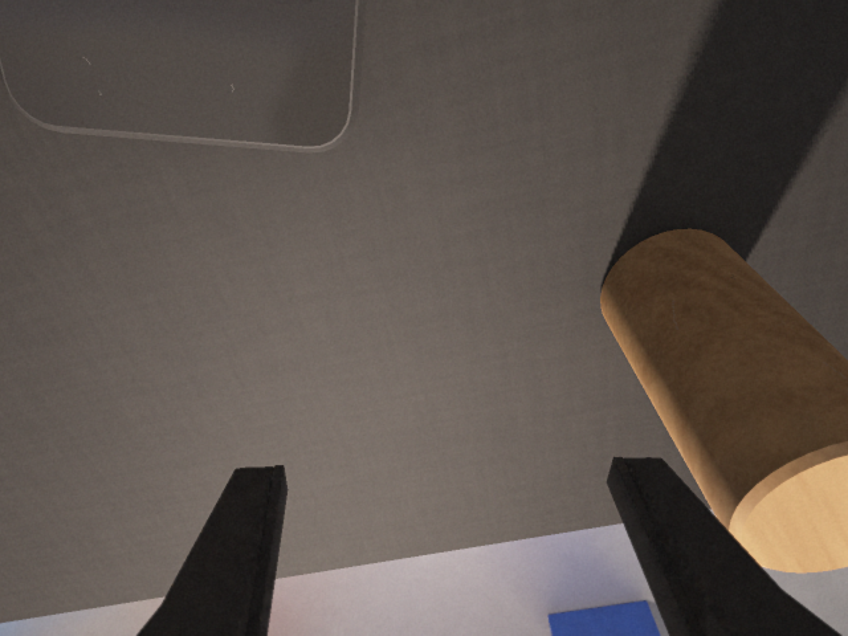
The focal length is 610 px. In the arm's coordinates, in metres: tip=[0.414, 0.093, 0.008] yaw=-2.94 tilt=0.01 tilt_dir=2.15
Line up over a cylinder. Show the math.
Cylinder: at (767, 410)
Where the gripper would land: (416, 254)
Gap right in the picture ≈ 0.055 m
Gap up in the picture ≈ 0.002 m
Picture right, in the arm's axes = (cos(yaw), sin(yaw)) = (cos(-2.94), sin(-2.94)) = (-0.980, -0.200)
Picture up, in the arm's axes = (-sin(yaw), cos(yaw)) = (0.200, -0.980)
Move = gap right × picture right + gap up × picture up = 0.055 × (-0.980, -0.200) + 0.002 × (0.200, -0.980) = (-0.053, -0.013) m
Target = tip + move = (0.414, 0.093) + (-0.053, -0.013) = (0.361, 0.080) m
Length of the move = √((-0.053)² + (-0.013)²) = 0.055 m
Already lined up (within 0.02 m)? 0.055 ≥ 0.02, so no
